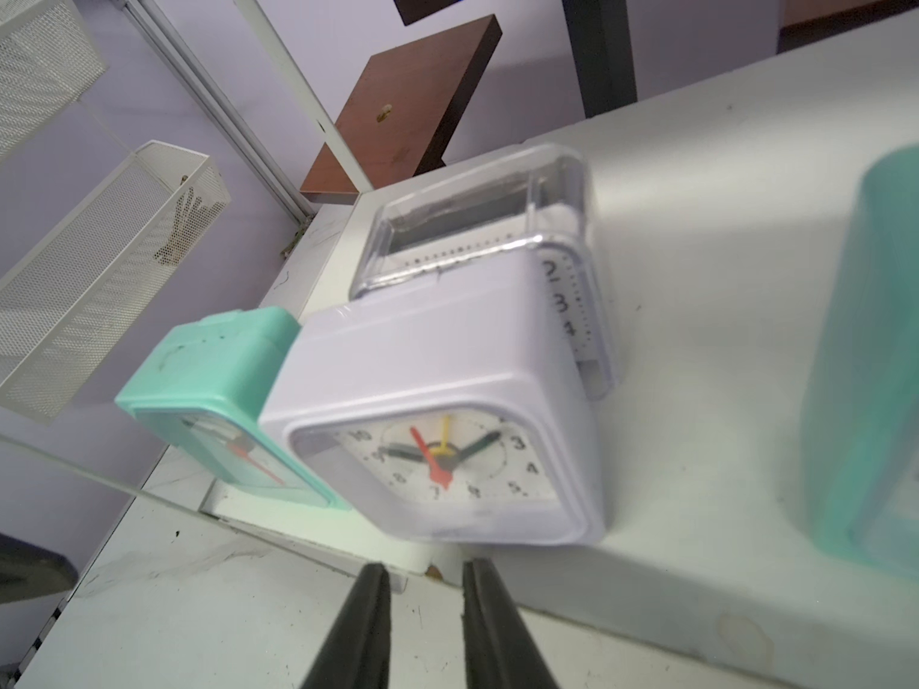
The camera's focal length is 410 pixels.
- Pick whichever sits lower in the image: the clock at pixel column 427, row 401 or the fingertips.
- the fingertips
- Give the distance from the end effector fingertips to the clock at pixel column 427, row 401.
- 51 millimeters
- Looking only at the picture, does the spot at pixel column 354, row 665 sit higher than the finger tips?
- no
